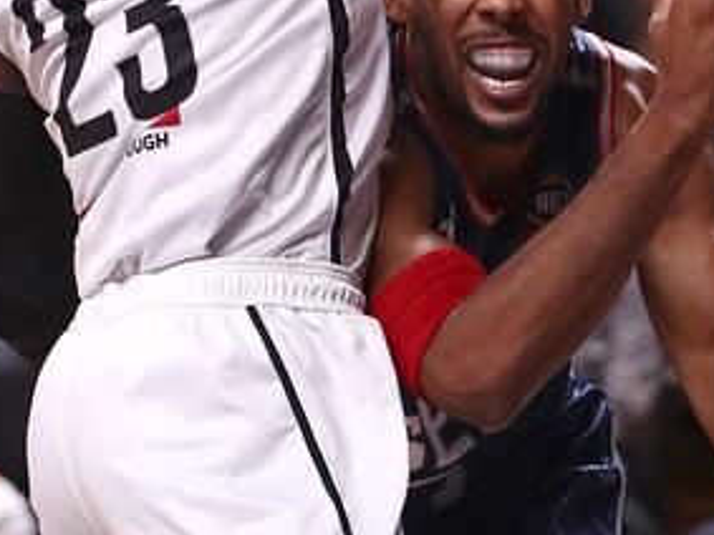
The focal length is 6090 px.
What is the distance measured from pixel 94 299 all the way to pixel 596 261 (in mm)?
698

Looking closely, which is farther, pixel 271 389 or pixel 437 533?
pixel 437 533

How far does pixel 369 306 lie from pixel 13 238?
88 cm

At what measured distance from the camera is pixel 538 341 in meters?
6.92

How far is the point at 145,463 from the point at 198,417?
78 millimetres

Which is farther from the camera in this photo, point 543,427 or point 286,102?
point 543,427

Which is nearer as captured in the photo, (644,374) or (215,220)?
(215,220)

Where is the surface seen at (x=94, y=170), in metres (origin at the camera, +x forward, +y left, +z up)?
(7.24, 0.31, 0.12)

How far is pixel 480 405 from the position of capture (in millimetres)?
7054

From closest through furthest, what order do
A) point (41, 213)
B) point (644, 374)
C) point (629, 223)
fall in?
point (629, 223) → point (41, 213) → point (644, 374)

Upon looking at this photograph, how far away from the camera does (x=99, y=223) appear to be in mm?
7249

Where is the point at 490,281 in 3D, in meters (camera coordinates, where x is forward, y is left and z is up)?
(7.02, -0.15, -0.02)

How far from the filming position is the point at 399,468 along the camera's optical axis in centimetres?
701

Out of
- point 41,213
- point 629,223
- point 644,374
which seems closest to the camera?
point 629,223

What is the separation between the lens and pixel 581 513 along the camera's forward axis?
331 inches

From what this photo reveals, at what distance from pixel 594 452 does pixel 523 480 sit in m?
0.18

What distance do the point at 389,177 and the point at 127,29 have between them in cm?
54

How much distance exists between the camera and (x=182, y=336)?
22.8ft

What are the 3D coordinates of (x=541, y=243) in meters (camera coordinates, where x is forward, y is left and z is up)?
(6.91, -0.21, 0.03)

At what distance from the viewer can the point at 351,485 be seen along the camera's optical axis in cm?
695

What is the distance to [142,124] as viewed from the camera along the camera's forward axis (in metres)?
7.10

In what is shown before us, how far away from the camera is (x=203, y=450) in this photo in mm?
6852

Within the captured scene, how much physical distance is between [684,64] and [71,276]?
1641 millimetres
